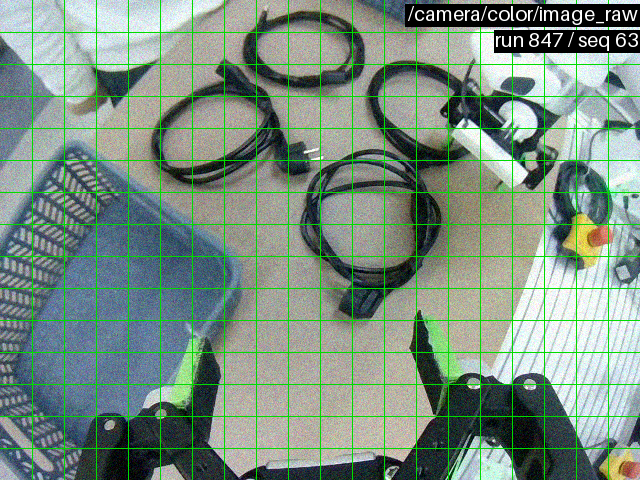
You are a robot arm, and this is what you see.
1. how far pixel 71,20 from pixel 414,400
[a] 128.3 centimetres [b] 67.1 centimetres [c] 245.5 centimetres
b
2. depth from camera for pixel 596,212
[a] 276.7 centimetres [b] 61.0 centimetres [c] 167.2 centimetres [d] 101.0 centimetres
b
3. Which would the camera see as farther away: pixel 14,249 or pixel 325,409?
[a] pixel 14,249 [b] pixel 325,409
b
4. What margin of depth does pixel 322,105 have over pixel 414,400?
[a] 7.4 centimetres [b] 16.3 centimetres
a
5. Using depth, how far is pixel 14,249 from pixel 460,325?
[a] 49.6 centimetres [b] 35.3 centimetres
a
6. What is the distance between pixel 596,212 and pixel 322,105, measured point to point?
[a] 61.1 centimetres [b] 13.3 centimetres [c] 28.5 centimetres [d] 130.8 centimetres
a
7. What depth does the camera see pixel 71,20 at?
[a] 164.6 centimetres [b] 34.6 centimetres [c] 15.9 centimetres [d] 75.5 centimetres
b
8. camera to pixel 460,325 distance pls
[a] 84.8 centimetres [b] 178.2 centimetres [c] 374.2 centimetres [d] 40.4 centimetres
d
